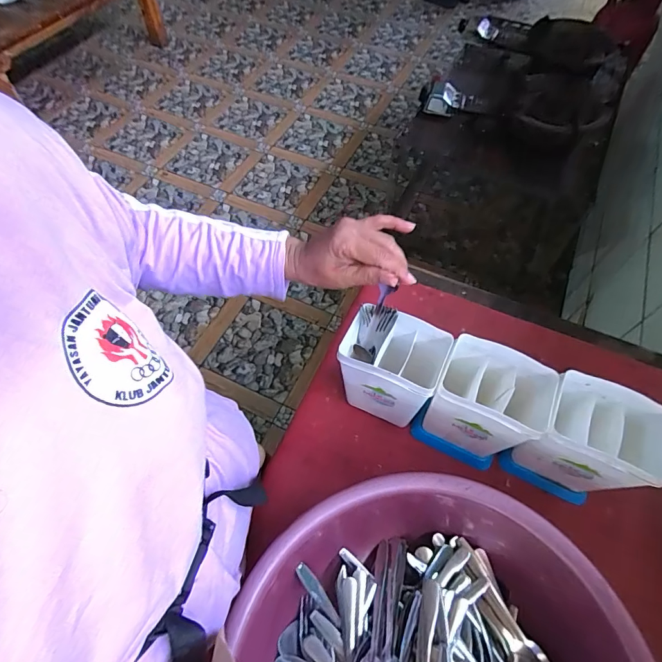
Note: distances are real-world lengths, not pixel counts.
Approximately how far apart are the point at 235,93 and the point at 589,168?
1.88 meters

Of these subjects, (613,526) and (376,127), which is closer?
(613,526)

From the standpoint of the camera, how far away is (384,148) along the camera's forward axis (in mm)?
2017

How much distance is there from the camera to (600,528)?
21.27 inches

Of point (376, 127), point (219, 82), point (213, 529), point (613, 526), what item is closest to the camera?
point (213, 529)

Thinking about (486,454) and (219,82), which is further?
(219,82)

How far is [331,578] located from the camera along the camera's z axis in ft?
1.56

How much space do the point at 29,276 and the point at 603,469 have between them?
540 millimetres

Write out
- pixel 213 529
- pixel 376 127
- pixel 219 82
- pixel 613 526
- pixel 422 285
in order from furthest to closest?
pixel 219 82, pixel 376 127, pixel 422 285, pixel 613 526, pixel 213 529

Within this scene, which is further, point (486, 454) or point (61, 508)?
point (486, 454)

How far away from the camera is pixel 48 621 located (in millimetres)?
189

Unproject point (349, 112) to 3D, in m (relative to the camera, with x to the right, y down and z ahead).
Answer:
(0.100, -1.189, 2.176)

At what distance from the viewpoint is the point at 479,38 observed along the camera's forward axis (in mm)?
1569

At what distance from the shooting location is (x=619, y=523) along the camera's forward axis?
0.55 m

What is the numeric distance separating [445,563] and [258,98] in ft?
7.90

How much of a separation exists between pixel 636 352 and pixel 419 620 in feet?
1.79

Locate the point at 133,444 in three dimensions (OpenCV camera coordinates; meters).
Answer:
(-0.109, 0.063, 0.221)

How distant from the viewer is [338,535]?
1.624 feet

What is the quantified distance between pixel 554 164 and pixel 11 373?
1493mm

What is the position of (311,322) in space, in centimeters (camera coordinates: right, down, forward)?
(-7.3, -3.0, 148.6)

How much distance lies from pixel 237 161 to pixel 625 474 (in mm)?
1978

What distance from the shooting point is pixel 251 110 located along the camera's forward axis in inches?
84.91

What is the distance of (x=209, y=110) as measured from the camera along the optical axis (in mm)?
2136
